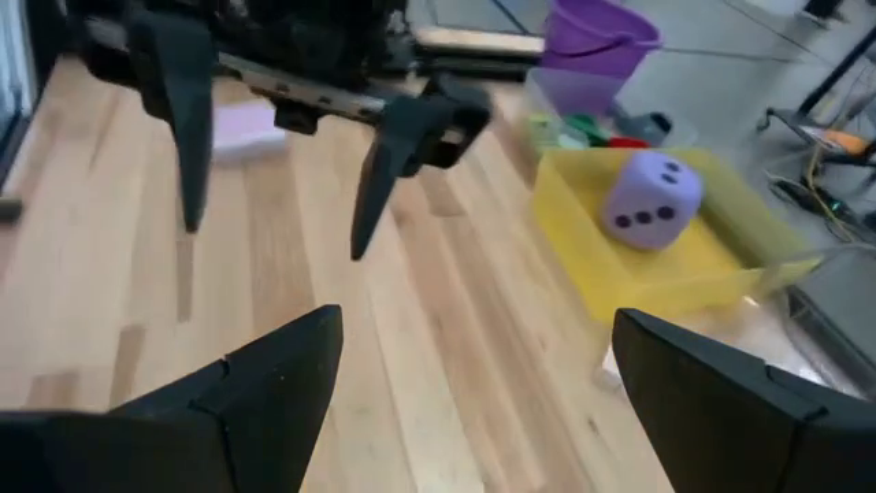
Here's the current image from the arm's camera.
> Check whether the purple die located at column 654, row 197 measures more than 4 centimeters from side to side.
Yep.
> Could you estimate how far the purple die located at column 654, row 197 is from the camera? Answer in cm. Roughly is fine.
Roughly 44 centimeters.
